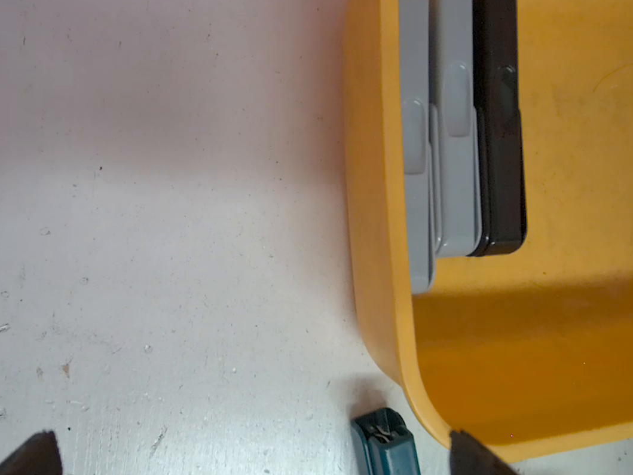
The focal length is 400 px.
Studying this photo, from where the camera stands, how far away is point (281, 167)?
219mm

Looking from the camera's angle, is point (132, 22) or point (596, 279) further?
point (596, 279)

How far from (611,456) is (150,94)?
1.224 feet

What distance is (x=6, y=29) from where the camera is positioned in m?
0.165

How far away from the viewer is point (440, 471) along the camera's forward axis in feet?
0.869

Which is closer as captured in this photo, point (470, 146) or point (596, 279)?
point (470, 146)

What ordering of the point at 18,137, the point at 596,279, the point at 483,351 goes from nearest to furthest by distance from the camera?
the point at 18,137
the point at 483,351
the point at 596,279

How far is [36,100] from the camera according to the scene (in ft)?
0.559

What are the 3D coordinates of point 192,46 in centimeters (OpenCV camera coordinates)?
(-6.5, -9.3, 19.9)

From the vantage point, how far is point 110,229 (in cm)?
18.5

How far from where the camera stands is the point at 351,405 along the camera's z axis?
0.786 ft

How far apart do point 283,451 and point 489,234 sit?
156 mm

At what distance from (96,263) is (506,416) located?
211 millimetres

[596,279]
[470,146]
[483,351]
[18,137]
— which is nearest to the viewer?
[18,137]

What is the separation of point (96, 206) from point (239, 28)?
115mm

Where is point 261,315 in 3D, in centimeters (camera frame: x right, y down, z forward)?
(-3.1, 4.0, 21.7)

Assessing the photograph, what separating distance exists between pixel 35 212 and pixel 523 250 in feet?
0.933

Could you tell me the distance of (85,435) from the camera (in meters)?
0.184

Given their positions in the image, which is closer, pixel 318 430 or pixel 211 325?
pixel 211 325

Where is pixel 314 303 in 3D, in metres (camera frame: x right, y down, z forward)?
(-0.003, 0.034, 0.229)

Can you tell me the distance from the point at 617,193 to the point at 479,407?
0.186 metres

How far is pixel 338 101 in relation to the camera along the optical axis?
0.231 metres

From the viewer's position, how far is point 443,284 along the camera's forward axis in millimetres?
259
